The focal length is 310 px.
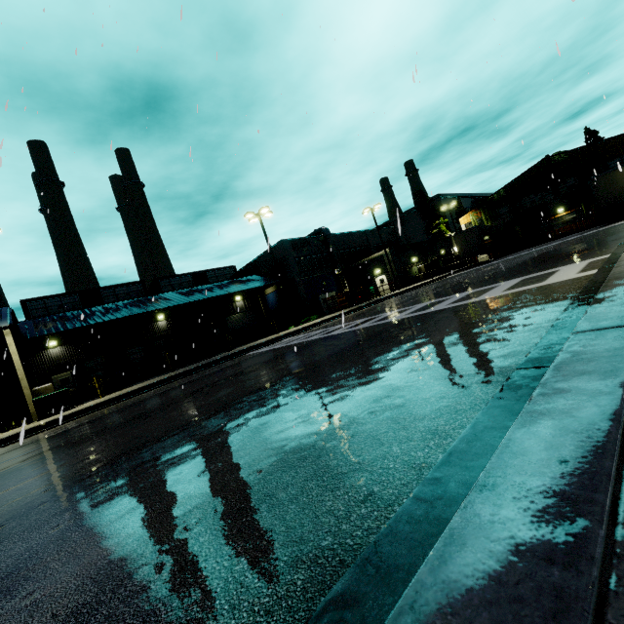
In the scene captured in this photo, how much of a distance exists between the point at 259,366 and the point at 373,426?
6944 mm

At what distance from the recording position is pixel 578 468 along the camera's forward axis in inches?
35.5

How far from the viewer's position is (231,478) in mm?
2303

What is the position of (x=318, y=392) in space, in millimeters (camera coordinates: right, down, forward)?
(79, 1005, 3898)

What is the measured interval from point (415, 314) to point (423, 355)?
4993mm

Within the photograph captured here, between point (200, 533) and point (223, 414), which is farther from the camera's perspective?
point (223, 414)

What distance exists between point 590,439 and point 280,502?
4.88 feet

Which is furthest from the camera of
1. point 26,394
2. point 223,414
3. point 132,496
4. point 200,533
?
point 26,394

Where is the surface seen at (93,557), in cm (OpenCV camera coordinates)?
(-131, 147, 187)

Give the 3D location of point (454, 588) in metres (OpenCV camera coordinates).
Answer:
(0.31, 0.61, 0.69)

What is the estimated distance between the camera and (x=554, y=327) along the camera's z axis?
306 cm

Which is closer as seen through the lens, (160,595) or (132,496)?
(160,595)

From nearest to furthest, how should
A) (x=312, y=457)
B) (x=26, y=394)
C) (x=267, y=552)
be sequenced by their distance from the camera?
(x=267, y=552), (x=312, y=457), (x=26, y=394)

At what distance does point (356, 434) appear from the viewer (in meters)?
2.33

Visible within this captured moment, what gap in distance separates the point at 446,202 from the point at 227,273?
51015 mm

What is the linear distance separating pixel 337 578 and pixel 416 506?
1.33 feet

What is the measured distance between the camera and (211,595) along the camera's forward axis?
1280mm

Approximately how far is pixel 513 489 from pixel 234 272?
44.8m

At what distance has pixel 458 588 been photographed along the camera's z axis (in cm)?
68

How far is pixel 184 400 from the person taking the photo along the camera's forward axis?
7.21 meters

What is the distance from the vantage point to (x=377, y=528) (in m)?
1.33

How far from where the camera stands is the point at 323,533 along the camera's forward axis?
1.41 meters

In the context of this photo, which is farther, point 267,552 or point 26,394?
point 26,394
